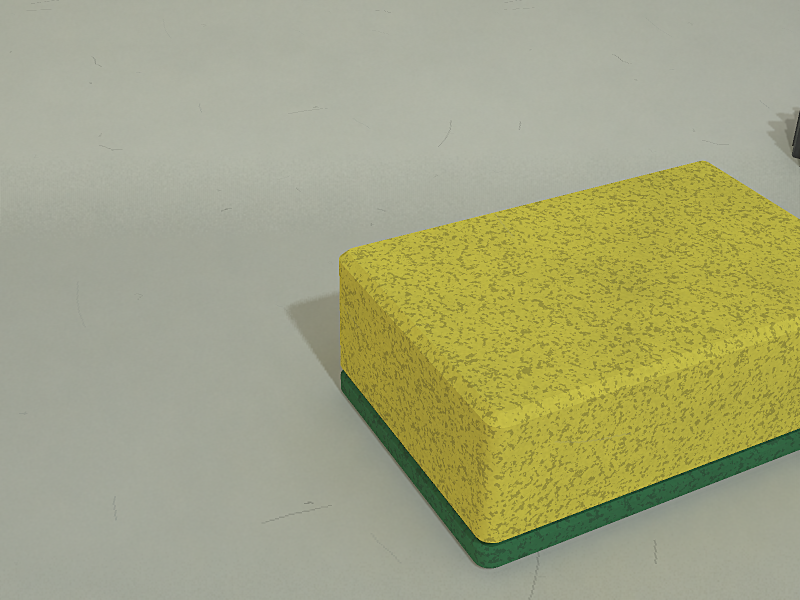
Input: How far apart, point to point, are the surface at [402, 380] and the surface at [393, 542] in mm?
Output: 33 millimeters
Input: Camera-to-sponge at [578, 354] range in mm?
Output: 232 millimeters
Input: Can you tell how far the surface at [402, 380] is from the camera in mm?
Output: 247 millimeters
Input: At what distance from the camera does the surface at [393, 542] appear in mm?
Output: 242 millimeters
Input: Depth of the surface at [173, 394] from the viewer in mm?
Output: 282 millimeters
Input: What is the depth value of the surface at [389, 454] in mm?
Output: 265 millimeters
